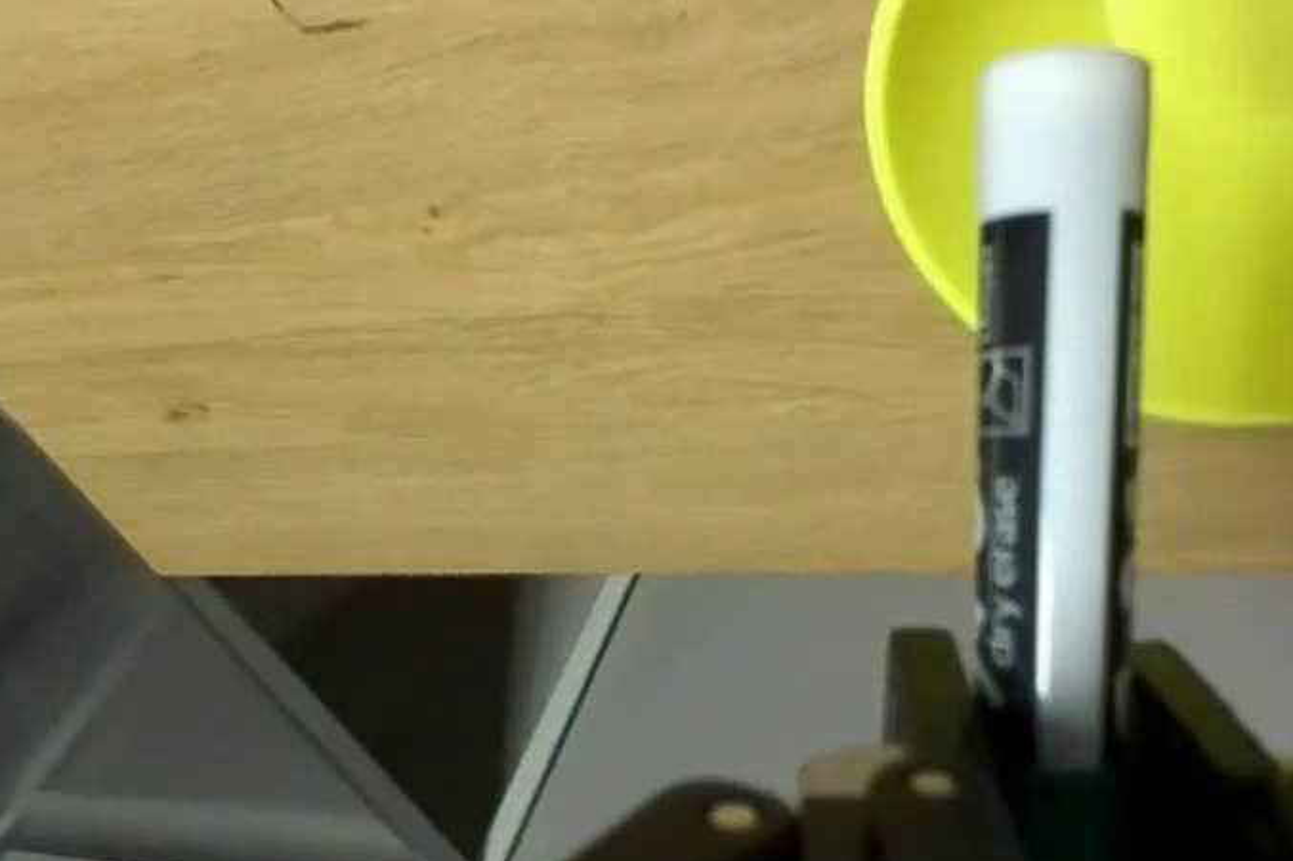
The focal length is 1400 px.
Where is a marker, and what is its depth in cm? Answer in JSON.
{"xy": [1053, 407], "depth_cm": 14.5}
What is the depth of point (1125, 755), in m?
0.152
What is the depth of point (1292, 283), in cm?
36.0
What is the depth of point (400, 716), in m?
1.130
